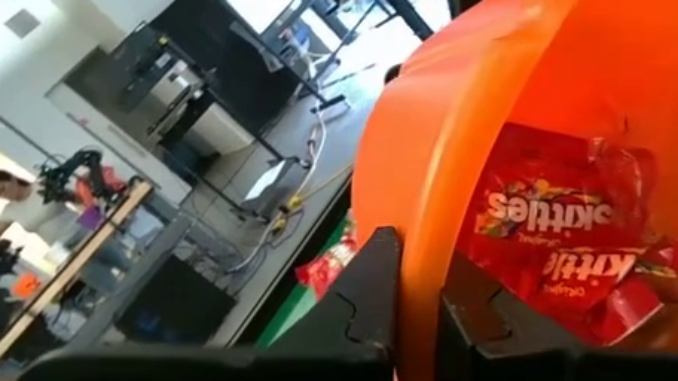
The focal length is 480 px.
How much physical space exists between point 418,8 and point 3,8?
292.1 cm

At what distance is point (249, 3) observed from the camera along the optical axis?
3499mm

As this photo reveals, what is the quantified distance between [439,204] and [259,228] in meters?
3.325

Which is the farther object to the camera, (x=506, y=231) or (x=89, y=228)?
(x=89, y=228)

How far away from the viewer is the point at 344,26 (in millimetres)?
4404

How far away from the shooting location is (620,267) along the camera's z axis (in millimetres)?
140

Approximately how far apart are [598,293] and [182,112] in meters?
3.322

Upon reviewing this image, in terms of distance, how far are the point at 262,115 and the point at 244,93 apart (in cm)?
23.5

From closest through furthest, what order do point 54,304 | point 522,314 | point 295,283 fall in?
point 522,314 < point 295,283 < point 54,304

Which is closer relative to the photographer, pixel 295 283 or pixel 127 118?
pixel 295 283

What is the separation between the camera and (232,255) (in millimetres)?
3142

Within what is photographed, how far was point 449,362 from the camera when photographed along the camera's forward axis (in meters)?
0.071

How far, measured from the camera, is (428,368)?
8.3cm

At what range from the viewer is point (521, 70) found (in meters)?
0.082

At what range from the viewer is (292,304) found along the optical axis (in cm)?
44.2

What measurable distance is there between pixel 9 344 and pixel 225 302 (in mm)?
1101

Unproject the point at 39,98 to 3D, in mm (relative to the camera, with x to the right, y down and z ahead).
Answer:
(-2152, -657, 3408)

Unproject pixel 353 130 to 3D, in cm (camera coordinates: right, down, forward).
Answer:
(9.8, -42.1, 333.9)

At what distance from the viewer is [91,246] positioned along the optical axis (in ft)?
8.709

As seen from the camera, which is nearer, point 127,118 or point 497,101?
point 497,101

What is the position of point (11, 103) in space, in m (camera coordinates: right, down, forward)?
(-2.304, -0.612, 3.332)

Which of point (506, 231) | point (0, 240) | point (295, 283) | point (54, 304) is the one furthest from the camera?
point (0, 240)

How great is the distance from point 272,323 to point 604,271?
35.0cm
